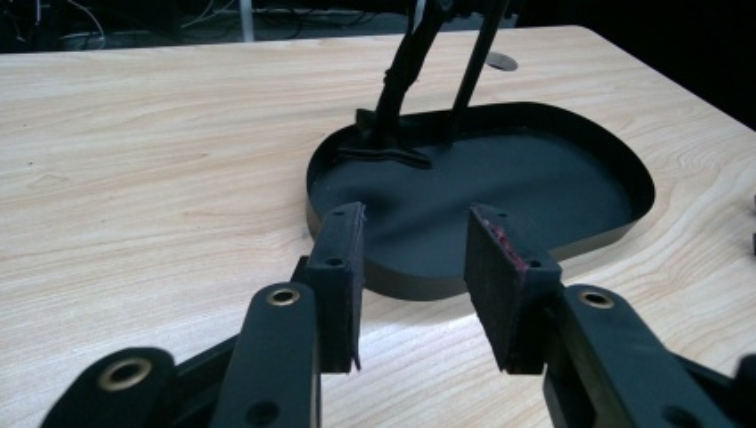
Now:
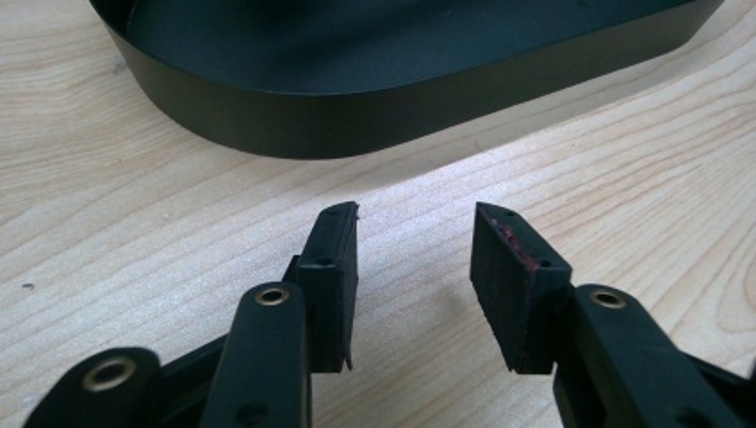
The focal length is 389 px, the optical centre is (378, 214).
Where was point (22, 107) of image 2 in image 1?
[259, 257]
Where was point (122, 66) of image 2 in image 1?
[306, 234]
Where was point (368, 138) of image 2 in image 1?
[445, 293]
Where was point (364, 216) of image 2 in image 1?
[442, 336]
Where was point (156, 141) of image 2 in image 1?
hidden
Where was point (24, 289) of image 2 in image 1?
hidden
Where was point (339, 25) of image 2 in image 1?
[421, 216]
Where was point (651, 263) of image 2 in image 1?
hidden
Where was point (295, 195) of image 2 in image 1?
[405, 321]
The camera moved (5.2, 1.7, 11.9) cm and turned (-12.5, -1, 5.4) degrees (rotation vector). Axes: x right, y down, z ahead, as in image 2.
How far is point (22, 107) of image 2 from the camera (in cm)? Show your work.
Match in image 1: (259, 257)
Lens distortion: small
With the camera's turn undone = (259, 257) rotated by (12.5, 1, -5.4) degrees = (267, 183)
Disparity in x = 267 - 22 = 245 px
Pixels from centre = 267 - 378 = -111 px
Depth = (focal length * move right - pixels from centre * move ahead) / disparity = (389 * 5.2 - (-111) * 11.9) / 245 = (2022.8 - (-1320.9)) / 245 = 3343.7 / 245 = 13.6 cm
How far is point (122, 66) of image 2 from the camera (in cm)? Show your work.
Match in image 1: (306, 234)
Lens distortion: small
With the camera's turn undone = (306, 234) rotated by (12.5, 1, -5.4) degrees = (310, 155)
Disparity in x = 310 - 122 = 188 px
Pixels from centre = 310 - 378 = -68 px
Depth = (focal length * move right - pixels from centre * move ahead) / disparity = (389 * 5.2 - (-68) * 11.9) / 188 = (2022.8 - (-809.2)) / 188 = 2832 / 188 = 15.1 cm
